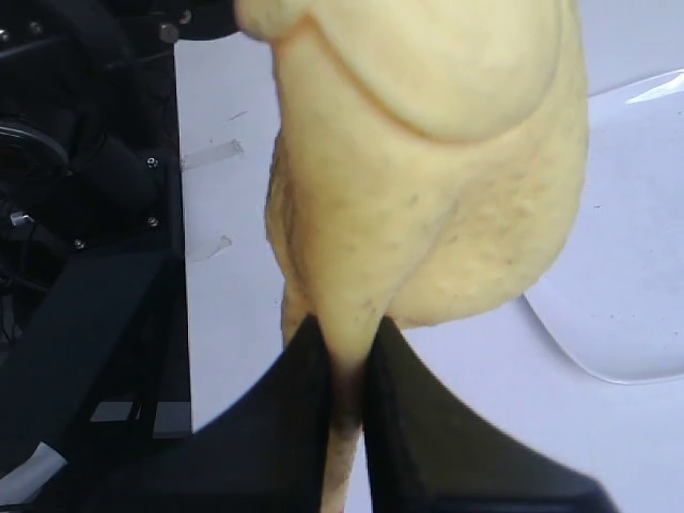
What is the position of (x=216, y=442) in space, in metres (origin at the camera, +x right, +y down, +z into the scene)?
(-0.015, 0.026, 0.066)

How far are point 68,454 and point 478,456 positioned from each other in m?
0.420

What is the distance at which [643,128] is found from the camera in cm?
45.4

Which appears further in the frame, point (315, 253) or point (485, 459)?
point (315, 253)

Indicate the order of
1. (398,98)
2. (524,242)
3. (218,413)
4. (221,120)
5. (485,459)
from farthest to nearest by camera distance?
(221,120)
(218,413)
(524,242)
(398,98)
(485,459)

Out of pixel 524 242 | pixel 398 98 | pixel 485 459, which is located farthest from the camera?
pixel 524 242

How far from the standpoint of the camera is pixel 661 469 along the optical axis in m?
0.329

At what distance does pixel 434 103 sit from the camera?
8.5 centimetres

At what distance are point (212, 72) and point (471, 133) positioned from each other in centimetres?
55.9

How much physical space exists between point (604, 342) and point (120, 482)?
0.381 meters

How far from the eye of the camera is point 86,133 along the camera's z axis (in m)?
0.390

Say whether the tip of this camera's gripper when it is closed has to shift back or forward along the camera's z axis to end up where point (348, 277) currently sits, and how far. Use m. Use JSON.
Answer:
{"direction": "back", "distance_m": 0.022}

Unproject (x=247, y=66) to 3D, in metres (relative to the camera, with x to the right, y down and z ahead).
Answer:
(-0.104, -0.188, 0.589)

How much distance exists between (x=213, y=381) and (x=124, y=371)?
0.081m

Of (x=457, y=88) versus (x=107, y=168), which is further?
(x=107, y=168)

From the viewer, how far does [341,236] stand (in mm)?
95

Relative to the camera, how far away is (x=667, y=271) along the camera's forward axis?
38.8cm

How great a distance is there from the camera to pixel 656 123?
1.489 ft

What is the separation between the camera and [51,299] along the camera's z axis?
457mm

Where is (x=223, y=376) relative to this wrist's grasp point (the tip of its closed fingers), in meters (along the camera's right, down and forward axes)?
(-0.093, 0.076, 0.292)

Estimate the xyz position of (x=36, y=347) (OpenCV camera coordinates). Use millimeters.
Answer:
(-249, 92, 436)

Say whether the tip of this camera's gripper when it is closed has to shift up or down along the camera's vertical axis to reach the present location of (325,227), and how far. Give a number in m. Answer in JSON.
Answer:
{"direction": "up", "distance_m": 0.035}

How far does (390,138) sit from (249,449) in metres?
0.051

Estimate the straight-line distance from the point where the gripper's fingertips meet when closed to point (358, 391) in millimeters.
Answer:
10

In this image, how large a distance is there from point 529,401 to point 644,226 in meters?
0.167

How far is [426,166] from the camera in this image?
0.090 meters

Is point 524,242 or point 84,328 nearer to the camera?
point 524,242
